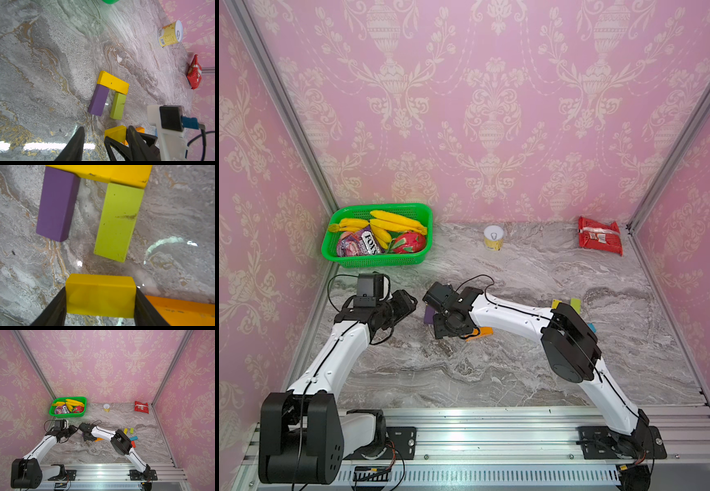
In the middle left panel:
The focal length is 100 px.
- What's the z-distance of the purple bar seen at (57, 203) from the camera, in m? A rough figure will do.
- 0.09 metres
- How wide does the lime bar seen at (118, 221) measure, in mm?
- 30 millimetres
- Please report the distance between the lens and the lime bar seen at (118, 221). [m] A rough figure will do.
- 0.08 metres
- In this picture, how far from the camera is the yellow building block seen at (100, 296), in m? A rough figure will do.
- 0.08 metres
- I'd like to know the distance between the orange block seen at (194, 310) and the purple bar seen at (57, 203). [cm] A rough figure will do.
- 16 centimetres
